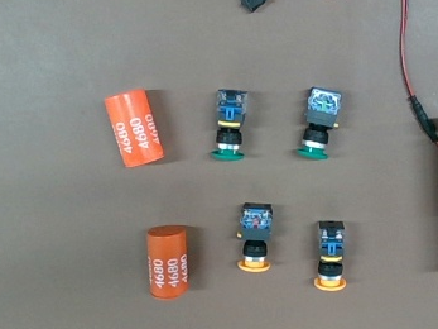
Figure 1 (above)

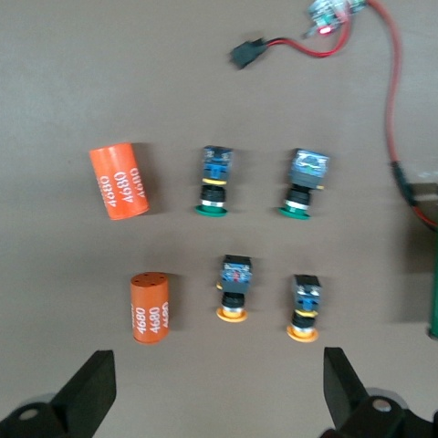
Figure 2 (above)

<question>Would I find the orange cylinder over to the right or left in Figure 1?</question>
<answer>left</answer>
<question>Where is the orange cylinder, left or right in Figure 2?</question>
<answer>left</answer>
